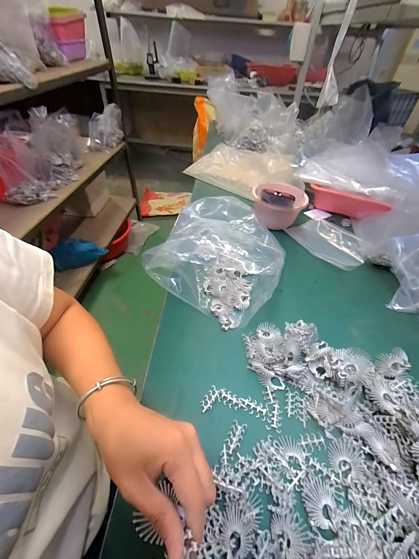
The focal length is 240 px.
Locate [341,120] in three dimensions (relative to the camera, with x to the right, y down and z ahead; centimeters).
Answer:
(48.9, -58.9, 91.3)

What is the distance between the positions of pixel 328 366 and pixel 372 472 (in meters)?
0.131

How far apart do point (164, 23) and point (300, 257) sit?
91.49 inches

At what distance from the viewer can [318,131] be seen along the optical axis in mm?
944

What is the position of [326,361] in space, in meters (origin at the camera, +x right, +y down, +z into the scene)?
(0.183, 0.128, 0.381)

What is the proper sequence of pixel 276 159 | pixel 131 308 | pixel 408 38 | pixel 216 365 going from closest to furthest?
pixel 216 365
pixel 276 159
pixel 131 308
pixel 408 38

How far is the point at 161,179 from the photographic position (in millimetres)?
2388

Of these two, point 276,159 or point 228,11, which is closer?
point 276,159

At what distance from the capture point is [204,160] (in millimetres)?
936

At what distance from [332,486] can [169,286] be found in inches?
14.62

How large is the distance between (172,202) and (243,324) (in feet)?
6.007

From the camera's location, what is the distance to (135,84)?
210.1cm

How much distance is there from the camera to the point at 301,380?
14.80 inches

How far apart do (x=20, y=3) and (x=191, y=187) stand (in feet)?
4.928

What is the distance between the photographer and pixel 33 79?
29.62 inches

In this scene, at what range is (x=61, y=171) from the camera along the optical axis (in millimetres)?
1056

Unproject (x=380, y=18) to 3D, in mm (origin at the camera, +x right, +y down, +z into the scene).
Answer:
(427, -652, 616)

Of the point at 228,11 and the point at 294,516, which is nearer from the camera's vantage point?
the point at 294,516

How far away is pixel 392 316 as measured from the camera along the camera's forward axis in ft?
1.633

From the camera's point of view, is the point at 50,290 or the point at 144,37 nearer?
the point at 50,290

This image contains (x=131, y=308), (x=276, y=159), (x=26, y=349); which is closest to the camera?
(x=26, y=349)

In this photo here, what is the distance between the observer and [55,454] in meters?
0.216

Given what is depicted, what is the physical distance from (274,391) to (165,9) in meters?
2.596
